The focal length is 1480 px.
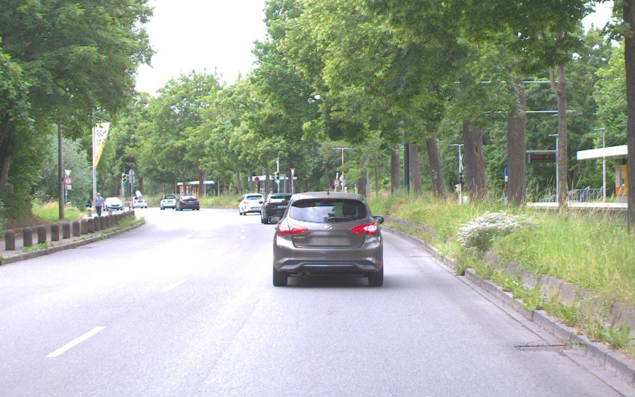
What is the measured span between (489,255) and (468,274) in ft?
3.92

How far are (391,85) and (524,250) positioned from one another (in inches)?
680

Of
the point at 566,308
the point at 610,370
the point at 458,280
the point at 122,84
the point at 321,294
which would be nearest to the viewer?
the point at 610,370

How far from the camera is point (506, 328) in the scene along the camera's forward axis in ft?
55.9

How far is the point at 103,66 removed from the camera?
57.2 metres

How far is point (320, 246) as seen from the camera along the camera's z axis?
74.1ft

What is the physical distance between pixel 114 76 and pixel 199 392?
46.1 meters

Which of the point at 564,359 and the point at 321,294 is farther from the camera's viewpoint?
the point at 321,294

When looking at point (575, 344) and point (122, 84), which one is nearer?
point (575, 344)

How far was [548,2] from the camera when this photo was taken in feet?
86.1

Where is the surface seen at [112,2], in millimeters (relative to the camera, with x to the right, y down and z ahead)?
(-7426, -7053, 53871)

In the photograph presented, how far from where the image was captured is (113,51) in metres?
54.2

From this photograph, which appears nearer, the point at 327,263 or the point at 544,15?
the point at 327,263

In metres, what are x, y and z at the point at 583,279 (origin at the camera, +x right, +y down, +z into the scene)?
(3.20, 0.96, 17.74)

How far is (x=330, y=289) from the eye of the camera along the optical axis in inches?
908

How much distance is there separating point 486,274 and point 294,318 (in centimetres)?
742

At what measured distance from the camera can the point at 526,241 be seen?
25.0m

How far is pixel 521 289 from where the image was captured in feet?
67.2

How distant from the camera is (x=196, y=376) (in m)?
12.5

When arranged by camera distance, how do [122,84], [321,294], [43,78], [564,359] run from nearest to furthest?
1. [564,359]
2. [321,294]
3. [43,78]
4. [122,84]

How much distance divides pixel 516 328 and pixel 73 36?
1557 inches

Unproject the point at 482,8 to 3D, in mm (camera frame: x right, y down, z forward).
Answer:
(2960, -3391, 26565)

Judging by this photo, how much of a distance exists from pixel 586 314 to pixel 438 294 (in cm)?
696
